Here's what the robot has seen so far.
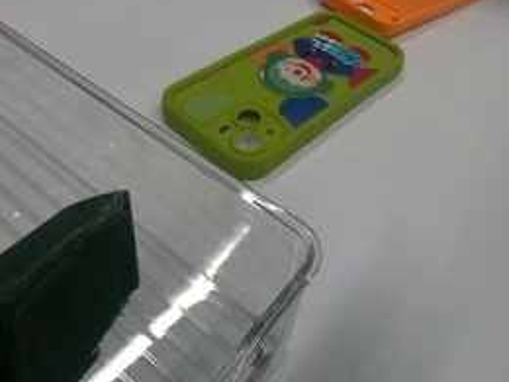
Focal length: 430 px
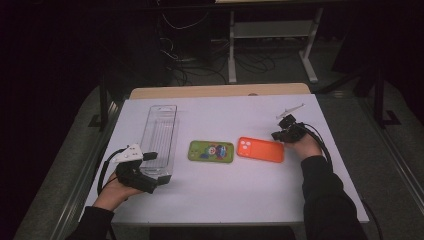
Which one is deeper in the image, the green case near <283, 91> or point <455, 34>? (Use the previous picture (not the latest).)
point <455, 34>

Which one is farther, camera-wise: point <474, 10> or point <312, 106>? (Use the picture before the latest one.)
point <474, 10>

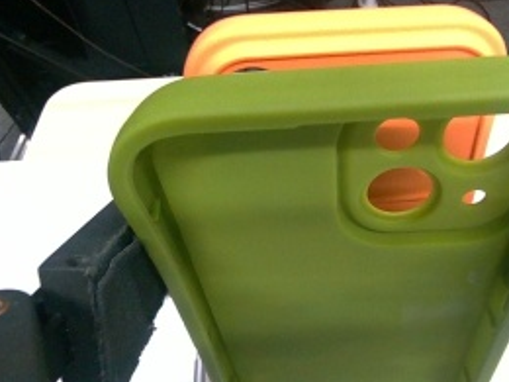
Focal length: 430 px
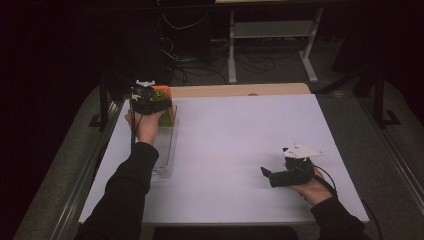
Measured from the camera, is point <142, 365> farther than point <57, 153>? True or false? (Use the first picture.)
false

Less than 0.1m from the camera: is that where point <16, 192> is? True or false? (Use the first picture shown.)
false

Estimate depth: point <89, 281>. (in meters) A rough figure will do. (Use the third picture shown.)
0.06

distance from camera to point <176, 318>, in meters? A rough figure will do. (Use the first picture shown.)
0.17

